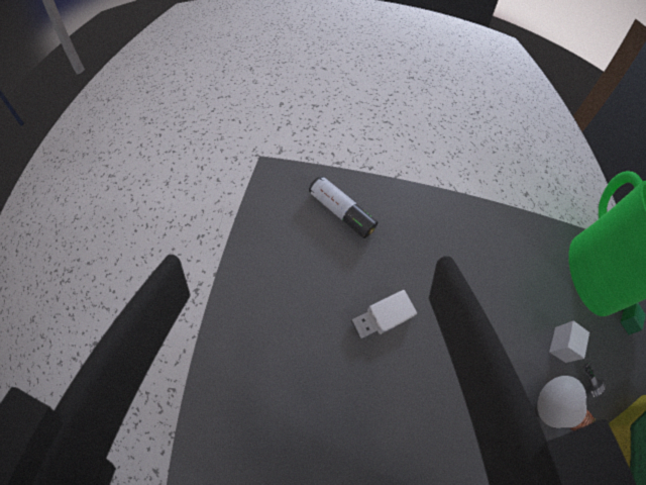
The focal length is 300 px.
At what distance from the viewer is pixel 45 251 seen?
0.175m

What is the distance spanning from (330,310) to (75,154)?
298mm

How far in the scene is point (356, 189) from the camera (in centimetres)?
20.9

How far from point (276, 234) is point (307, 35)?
0.296 meters

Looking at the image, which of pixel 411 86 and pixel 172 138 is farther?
pixel 411 86

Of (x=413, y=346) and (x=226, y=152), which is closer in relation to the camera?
(x=413, y=346)

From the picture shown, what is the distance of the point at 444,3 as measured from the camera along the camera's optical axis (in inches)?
54.29

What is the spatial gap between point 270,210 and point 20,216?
0.271m

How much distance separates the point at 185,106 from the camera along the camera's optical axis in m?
0.250

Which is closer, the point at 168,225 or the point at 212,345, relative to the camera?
the point at 212,345

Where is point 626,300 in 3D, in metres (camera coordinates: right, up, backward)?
(0.229, -0.044, -0.137)

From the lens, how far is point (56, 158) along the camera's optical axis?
0.222m

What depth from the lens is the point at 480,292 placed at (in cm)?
17.7

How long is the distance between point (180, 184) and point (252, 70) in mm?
163

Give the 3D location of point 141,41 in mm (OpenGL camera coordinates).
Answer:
(-289, 320, -336)

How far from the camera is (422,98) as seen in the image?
267 millimetres

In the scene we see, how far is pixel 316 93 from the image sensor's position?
0.853 ft
